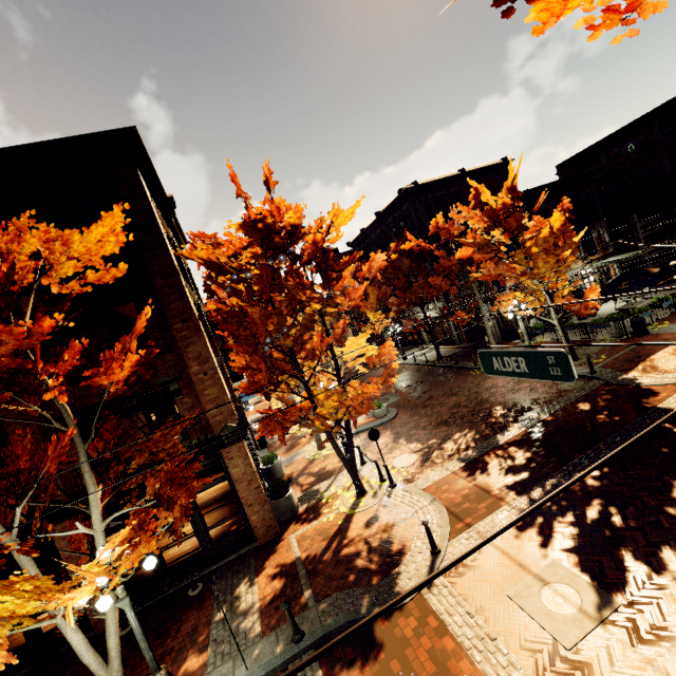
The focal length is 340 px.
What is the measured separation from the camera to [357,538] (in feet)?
32.6

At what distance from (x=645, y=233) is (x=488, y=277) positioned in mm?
19451

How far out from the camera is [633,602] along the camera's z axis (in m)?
5.90

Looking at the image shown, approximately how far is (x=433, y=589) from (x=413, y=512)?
2.77 metres

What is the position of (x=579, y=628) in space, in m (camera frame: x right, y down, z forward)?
(4.14, 4.99, 5.80)

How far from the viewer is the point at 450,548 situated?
8484 millimetres

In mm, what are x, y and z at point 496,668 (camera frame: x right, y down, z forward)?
(2671, 5547, 5680)

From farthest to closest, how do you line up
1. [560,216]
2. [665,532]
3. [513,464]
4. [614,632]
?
[560,216] > [513,464] > [665,532] > [614,632]

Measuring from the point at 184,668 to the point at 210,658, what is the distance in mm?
677

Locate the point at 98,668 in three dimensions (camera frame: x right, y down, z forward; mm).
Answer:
(-4833, 6668, 6828)

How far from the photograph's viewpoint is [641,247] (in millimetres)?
25328

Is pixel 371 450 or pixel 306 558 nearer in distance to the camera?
pixel 306 558

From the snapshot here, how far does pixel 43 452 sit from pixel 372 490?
31.0 ft

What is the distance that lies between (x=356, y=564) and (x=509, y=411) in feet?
30.5

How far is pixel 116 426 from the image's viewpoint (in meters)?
8.91

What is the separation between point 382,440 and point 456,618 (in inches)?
378

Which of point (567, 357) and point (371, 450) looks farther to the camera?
point (371, 450)

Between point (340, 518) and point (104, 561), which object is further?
point (340, 518)

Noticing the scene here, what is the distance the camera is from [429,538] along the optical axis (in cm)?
843

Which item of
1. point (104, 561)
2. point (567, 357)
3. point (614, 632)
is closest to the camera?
point (567, 357)

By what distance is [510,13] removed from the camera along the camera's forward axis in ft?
9.05

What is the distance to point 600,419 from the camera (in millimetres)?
11508

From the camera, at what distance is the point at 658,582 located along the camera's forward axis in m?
6.06
